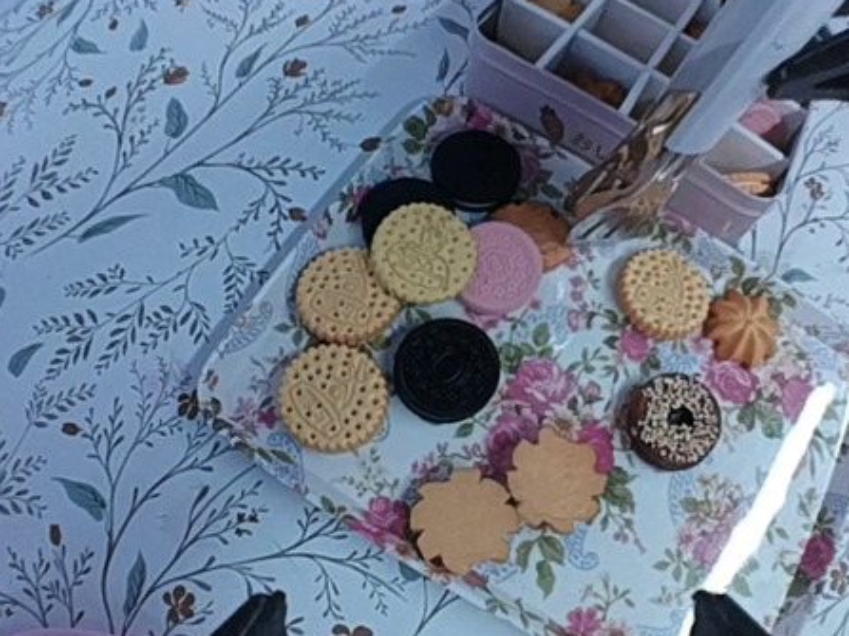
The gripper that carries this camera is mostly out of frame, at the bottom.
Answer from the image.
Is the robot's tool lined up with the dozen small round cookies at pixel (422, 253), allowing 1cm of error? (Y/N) N
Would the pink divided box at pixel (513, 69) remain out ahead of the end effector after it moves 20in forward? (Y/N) N
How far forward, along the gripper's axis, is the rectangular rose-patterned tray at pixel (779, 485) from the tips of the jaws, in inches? Still 6.3in.
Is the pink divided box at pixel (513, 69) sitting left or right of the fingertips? The pink divided box at pixel (513, 69)? right.
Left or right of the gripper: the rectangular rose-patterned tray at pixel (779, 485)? Right for the rectangular rose-patterned tray at pixel (779, 485).
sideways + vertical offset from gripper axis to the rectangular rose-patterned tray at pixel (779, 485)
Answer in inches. The gripper should go 5.6in right and 4.6in down.
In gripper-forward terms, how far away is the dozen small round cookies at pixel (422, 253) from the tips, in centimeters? I'd say 20.9cm.
